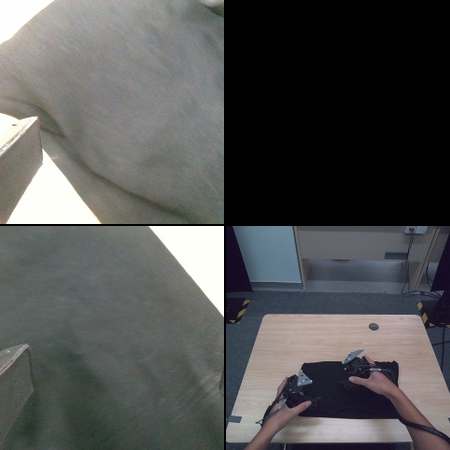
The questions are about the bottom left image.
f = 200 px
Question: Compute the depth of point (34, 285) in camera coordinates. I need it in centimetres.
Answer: It's roughly 15.6 cm from the lens.

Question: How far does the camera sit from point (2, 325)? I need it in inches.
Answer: Close to 5.4 in.

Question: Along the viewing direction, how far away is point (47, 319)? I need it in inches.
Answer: Around 5.9 in.

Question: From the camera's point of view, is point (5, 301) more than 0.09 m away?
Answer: yes

